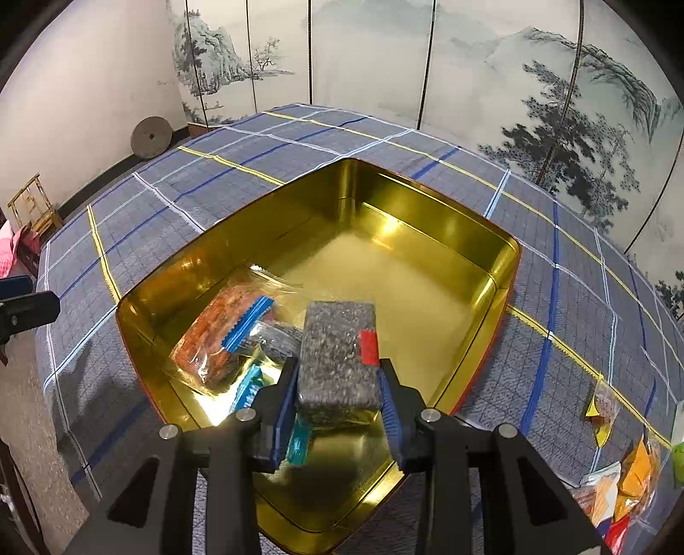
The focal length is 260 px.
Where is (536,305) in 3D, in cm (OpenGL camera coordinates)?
(18.2, -0.9, -18.9)

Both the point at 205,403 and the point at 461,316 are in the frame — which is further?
the point at 461,316

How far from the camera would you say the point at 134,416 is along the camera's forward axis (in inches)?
4.94

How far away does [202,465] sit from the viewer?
6.2 centimetres

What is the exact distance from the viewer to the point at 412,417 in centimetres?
7.7

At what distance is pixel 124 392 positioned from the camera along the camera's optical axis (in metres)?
0.13

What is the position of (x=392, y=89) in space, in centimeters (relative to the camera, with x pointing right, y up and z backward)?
(21.0, 78.5, -75.6)

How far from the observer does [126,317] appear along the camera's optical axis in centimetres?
12.6

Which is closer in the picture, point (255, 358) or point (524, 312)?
point (255, 358)

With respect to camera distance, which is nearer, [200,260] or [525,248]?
[200,260]

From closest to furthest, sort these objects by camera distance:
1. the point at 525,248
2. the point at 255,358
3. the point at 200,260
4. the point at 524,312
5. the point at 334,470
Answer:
1. the point at 334,470
2. the point at 255,358
3. the point at 200,260
4. the point at 524,312
5. the point at 525,248

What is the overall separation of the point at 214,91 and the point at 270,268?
1790 mm

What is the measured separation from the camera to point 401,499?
0.11m

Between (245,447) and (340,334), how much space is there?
0.06m

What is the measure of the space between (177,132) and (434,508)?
3261mm

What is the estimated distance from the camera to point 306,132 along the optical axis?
1.318 feet

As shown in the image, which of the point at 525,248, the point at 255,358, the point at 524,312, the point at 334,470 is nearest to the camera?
the point at 334,470

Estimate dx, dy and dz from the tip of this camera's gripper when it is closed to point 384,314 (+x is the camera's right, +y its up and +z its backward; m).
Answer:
(0.032, 0.023, -0.053)

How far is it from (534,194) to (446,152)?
170 millimetres

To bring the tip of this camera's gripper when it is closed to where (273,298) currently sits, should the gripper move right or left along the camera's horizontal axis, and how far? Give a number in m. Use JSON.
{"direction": "left", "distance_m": 0.042}

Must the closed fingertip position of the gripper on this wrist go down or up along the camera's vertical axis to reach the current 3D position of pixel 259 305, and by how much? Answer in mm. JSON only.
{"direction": "up", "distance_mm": 30}

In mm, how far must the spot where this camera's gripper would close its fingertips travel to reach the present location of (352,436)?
44

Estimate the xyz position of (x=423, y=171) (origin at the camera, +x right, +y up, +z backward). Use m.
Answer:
(0.119, 0.171, -0.319)

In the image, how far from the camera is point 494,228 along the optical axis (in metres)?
0.17

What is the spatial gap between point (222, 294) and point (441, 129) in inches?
38.83

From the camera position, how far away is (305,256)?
0.698ft

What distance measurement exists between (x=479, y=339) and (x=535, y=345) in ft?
0.24
